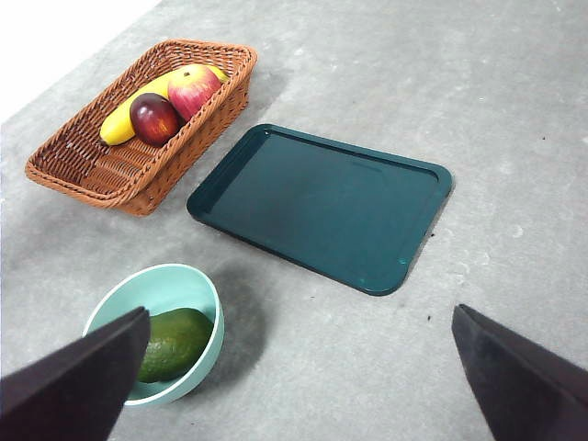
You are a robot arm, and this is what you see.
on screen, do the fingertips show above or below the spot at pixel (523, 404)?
above
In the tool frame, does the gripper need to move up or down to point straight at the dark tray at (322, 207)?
down
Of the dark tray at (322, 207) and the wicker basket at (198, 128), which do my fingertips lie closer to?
the dark tray
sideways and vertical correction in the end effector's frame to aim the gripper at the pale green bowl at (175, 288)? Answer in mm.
left 119 millimeters, down 129 millimeters
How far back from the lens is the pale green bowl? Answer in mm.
388 millimeters
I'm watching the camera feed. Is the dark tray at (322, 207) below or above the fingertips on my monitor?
above
